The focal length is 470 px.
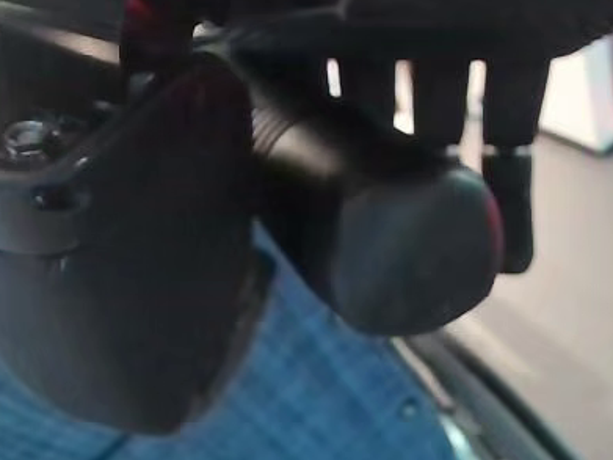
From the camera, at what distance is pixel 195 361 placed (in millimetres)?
78

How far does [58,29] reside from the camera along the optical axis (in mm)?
59

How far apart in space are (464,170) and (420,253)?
1.6 centimetres

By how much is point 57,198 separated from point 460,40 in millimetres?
62

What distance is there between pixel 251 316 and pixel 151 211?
0.095 ft

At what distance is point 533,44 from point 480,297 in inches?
1.79

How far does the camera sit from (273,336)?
170 mm

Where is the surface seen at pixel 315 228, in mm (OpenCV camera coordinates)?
(2, 0, 77)

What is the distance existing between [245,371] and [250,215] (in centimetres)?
10.9

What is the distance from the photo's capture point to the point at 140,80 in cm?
6.0

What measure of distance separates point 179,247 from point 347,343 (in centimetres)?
12.0

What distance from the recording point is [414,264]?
7.7cm

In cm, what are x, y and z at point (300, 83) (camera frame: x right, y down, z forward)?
(-0.1, -2.8, 9.0)

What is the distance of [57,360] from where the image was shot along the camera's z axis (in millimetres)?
72

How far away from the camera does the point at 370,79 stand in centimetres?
9.6

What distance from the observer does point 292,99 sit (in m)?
0.09

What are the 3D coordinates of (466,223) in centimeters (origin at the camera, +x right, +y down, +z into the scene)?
(2.7, -0.1, 7.7)

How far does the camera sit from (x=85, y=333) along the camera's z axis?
0.222 ft
